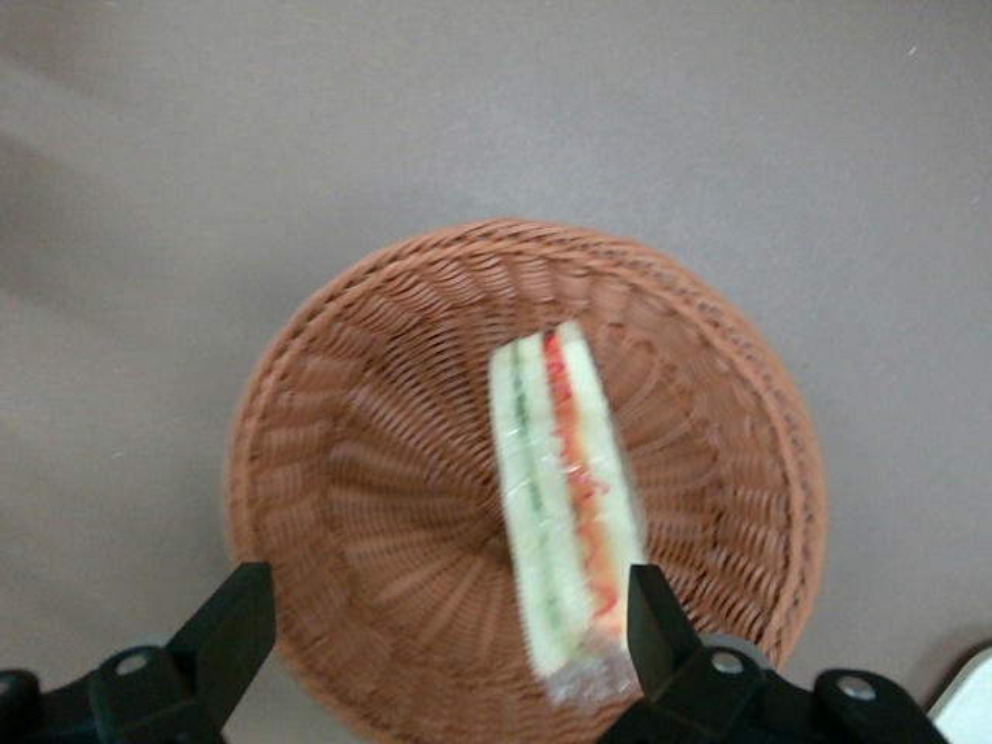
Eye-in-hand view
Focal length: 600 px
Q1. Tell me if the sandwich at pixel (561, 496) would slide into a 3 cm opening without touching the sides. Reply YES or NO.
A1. NO

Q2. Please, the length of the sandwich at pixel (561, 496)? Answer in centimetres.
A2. Approximately 15.7 cm.

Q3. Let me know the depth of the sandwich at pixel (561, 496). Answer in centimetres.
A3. 24.4 cm or so.

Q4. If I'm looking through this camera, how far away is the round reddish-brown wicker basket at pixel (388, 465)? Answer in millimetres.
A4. About 336 mm.

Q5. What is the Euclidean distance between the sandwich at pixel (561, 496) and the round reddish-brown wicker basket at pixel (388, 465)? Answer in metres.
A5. It comes to 0.127 m.

